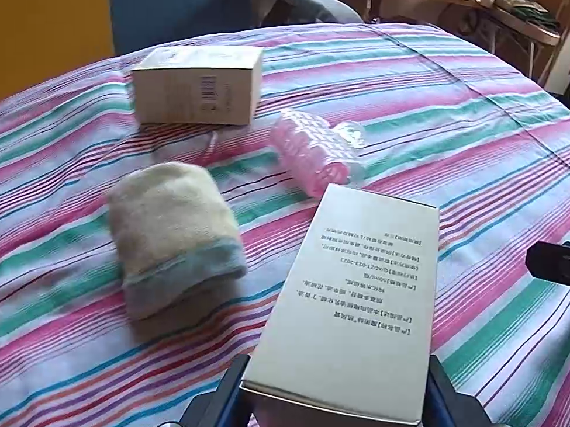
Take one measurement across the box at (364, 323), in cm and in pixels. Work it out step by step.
Physical size ≈ 4.6 cm
Edge pixels: (276, 303), (430, 339)
Size in pixels = √((430 - 276)² + (339 - 303)²) = 158 px
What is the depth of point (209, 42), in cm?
34.0
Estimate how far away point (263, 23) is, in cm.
106.3
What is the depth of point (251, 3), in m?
0.74
